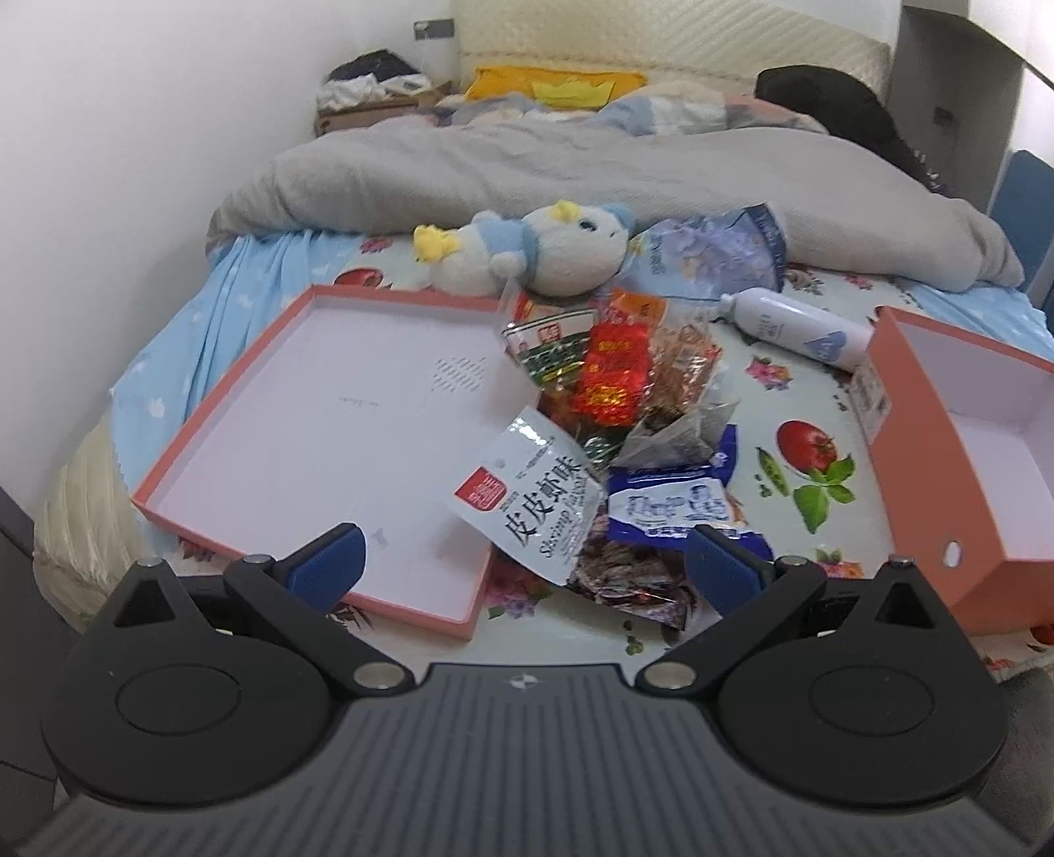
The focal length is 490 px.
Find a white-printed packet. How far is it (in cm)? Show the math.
Position in the image: (532, 495)
Edge pixels: (483, 453), (587, 532)
Apparent size = sqrt((587 - 483)^2 + (532 - 453)^2) = 131 px
Real size: about 9.3 cm
Depth = focal length * real size / apparent size = 490 * 9.3 / 131 = 34.8 cm
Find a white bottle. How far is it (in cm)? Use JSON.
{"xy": [803, 328], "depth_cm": 48.6}
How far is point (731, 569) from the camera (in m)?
0.107
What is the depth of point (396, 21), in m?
1.575
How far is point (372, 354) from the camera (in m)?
0.504
